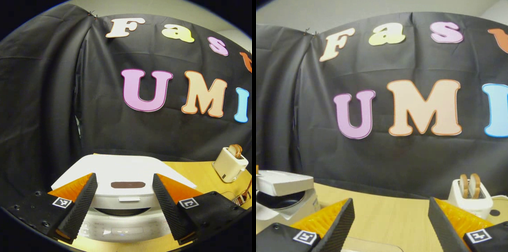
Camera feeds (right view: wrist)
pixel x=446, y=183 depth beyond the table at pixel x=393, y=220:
193 mm
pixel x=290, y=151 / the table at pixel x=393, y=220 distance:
756 mm
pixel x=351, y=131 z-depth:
776 mm
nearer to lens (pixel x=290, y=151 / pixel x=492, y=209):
Pixel x=492, y=209
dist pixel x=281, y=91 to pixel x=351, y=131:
591 mm
